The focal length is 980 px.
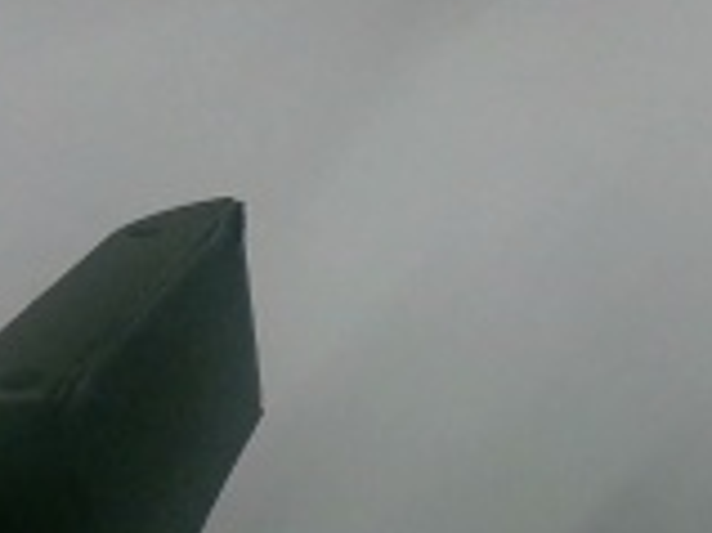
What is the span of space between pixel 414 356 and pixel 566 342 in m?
0.03

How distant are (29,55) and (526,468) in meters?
0.16

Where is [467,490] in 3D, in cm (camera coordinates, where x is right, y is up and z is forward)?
(1.7, -3.3, 14.3)

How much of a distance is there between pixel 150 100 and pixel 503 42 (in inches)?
3.04

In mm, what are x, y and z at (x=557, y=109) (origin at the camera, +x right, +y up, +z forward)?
(39, 31, 187)

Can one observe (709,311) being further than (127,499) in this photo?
Yes

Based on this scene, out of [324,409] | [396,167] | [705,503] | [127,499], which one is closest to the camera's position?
[127,499]

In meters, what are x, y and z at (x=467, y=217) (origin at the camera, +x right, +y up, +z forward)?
(0.021, 0.009, 0.176)

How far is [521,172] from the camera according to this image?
179 millimetres

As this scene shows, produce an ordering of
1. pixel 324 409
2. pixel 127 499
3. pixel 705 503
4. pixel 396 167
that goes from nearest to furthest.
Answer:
pixel 127 499 → pixel 705 503 → pixel 324 409 → pixel 396 167

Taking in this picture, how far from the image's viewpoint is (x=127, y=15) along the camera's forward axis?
0.801 ft

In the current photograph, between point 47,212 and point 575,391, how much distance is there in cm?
11.5

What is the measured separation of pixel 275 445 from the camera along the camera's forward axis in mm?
158

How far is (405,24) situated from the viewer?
21.5 centimetres

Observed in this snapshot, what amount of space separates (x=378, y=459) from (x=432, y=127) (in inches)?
2.82

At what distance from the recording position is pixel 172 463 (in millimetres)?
91

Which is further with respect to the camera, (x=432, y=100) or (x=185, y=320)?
(x=432, y=100)

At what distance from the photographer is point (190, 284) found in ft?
0.31

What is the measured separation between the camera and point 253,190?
196 millimetres

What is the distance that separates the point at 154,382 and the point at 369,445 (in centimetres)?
7.0

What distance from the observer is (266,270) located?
0.18m

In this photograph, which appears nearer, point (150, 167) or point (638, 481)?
point (638, 481)

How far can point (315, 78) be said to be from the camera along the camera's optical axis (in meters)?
0.21
